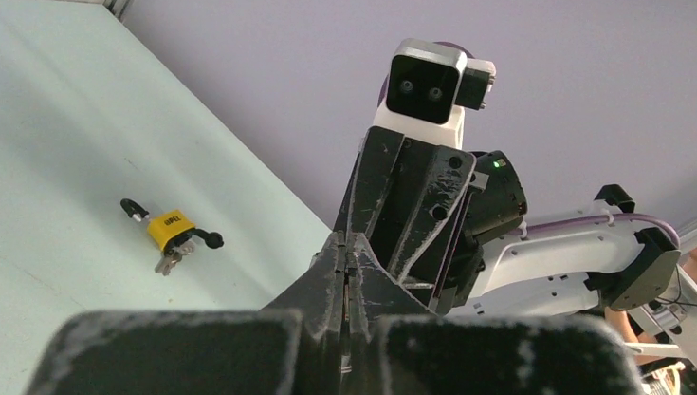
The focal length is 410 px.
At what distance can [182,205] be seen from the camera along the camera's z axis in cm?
57.1

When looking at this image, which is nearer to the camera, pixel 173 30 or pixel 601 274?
pixel 601 274

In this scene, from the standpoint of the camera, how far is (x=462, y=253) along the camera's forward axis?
0.326 m

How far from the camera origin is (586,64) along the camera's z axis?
0.643 meters

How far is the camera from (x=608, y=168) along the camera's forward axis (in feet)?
2.269

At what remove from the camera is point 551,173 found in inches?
28.22

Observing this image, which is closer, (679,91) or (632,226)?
(632,226)

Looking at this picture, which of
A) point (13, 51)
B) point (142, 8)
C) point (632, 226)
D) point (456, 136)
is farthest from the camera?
point (142, 8)

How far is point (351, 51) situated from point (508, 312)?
500 mm

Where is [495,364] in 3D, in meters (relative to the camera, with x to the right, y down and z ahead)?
(0.011, 0.013, 0.032)

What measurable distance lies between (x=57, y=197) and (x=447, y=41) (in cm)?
60.0

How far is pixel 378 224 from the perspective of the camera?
0.708 feet

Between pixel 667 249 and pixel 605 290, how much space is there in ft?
0.258

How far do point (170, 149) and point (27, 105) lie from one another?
181 millimetres

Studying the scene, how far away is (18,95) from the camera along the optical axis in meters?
0.497

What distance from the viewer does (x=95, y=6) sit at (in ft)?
2.383

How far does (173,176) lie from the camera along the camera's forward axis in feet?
1.953

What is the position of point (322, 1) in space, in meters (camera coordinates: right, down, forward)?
(-0.044, -0.341, 0.703)

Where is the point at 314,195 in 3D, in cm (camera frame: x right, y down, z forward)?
(-7.0, -0.5, 84.2)

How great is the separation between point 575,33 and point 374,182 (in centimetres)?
59.2

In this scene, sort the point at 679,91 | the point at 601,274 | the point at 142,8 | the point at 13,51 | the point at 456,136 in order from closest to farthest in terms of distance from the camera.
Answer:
the point at 456,136 < the point at 601,274 < the point at 13,51 < the point at 679,91 < the point at 142,8

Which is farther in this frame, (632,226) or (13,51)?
(13,51)

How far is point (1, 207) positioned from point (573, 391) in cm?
51.8
